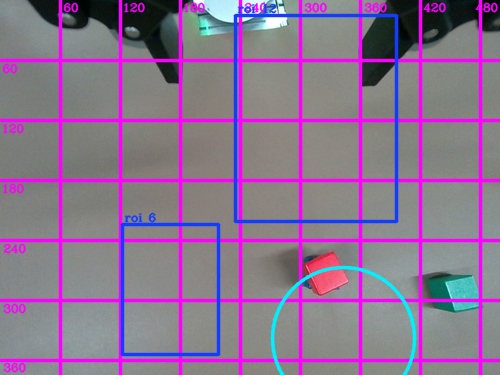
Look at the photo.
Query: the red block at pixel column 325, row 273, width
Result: around 5.3 cm
